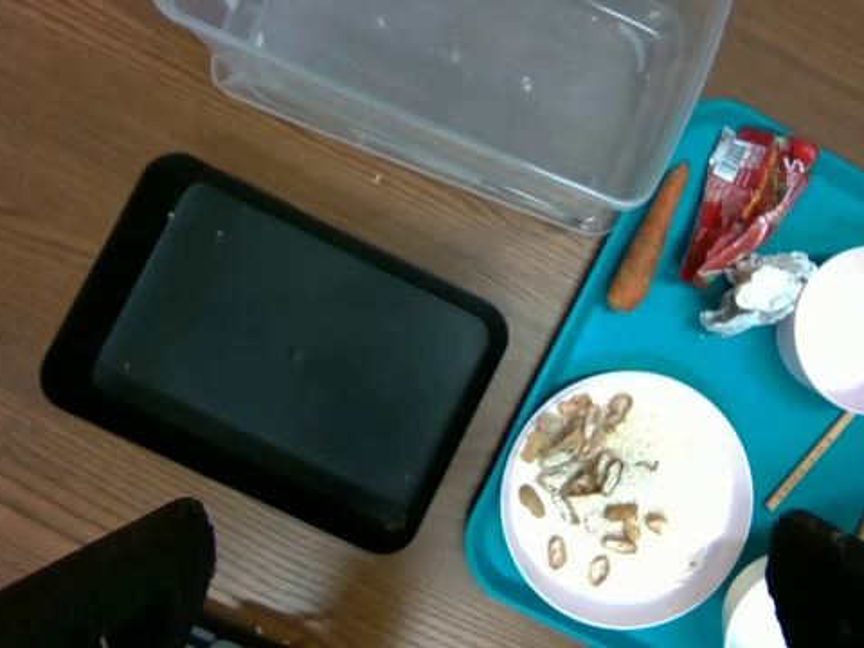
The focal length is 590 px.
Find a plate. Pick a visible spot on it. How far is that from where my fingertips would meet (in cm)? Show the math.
Where the fingertips would meet: pixel (486, 532), depth ≈ 9.5 cm
Plate: pixel (665, 578), depth ≈ 43.7 cm
Forward = object depth - fingertip depth = 43.7 - 9.5 = 34.2 cm
Right of the fingertips ≈ 13.0 cm
Down from the fingertips ≈ 15.6 cm
Total distance = √(forward² + right² + down²) = √(34.2² + 13.0² + 15.6²) = 39.8 cm
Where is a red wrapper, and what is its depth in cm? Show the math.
Pixel: (762, 161)
Opposite edges: (704, 195), (780, 223)
Span in the image = √((780 - 704)² + (223 - 195)²) = 81 px
True span ≈ 5.8 cm
Depth = focal length · true span / span in the image = 590 · 5.8 / 81 = 42.2 cm
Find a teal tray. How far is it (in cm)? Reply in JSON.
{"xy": [854, 213], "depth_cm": 46.1}
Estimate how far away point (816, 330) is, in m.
0.44
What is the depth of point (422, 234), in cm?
43.6
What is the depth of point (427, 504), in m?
0.42
